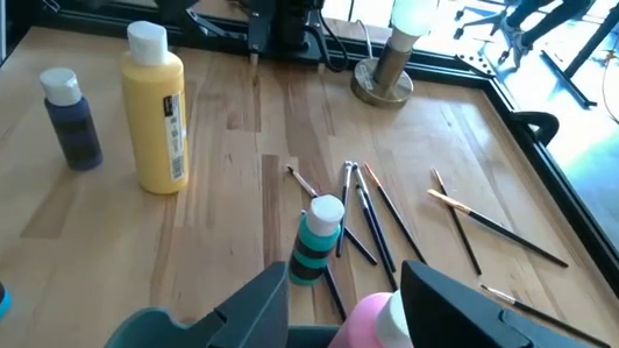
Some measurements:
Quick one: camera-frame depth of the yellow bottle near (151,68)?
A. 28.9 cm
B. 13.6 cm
A.
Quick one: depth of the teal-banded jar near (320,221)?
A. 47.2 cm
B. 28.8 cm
B.
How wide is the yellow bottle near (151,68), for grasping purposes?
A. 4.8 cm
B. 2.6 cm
A.
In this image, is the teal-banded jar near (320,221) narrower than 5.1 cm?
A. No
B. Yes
B.
